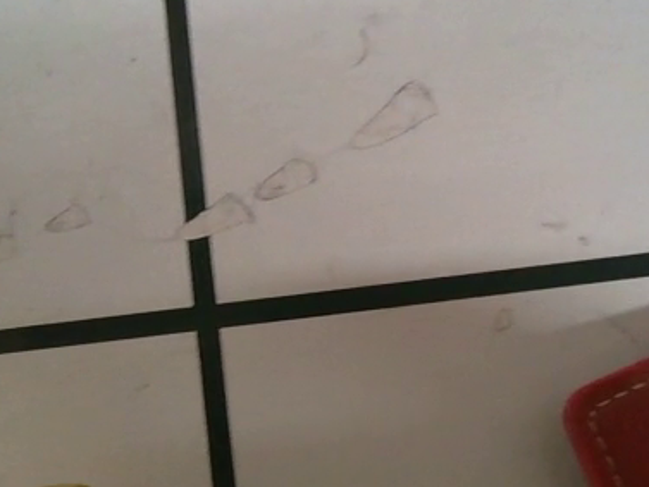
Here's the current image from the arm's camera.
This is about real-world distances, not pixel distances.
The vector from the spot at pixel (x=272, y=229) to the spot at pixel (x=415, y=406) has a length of 3.7 cm.
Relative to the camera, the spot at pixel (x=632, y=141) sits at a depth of 11.2 cm.
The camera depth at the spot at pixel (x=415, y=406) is 10.8 cm.
